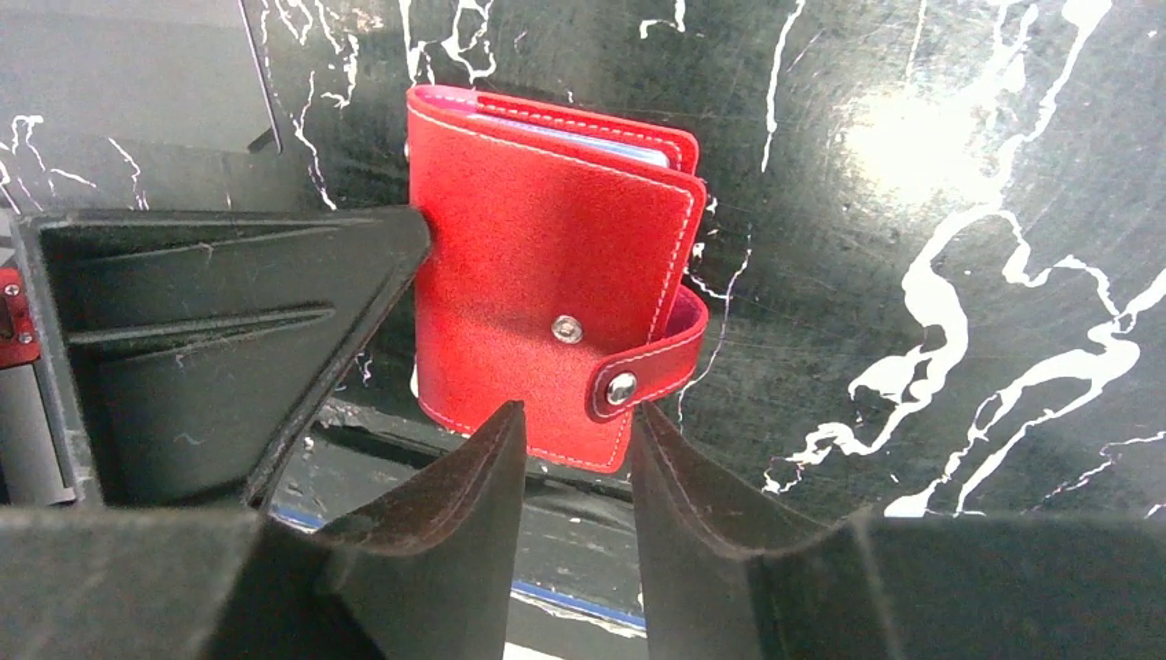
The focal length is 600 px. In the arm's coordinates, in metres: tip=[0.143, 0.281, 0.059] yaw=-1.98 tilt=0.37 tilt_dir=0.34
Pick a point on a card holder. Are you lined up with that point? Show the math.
Card holder: at (560, 316)
Going straight down, the gripper lands at: (583, 395)
Error right in the image ≈ -0.011 m
Error up in the image ≈ 0.012 m
Image right, in the arm's axes = (cos(yaw), sin(yaw)) = (cos(-1.98), sin(-1.98)) = (-0.398, -0.917)
Image up, in the arm's axes = (-sin(yaw), cos(yaw)) = (0.917, -0.398)
Move = error right · image right + error up · image up = -0.011 · (-0.398, -0.917) + 0.012 · (0.917, -0.398) = (0.015, 0.005) m
Target = tip + move = (0.143, 0.281) + (0.015, 0.005) = (0.158, 0.286) m
Distance to move = √(0.015² + 0.005²) = 0.016 m
Lined up (within 0.02 m)? 0.016 < 0.02, so yes
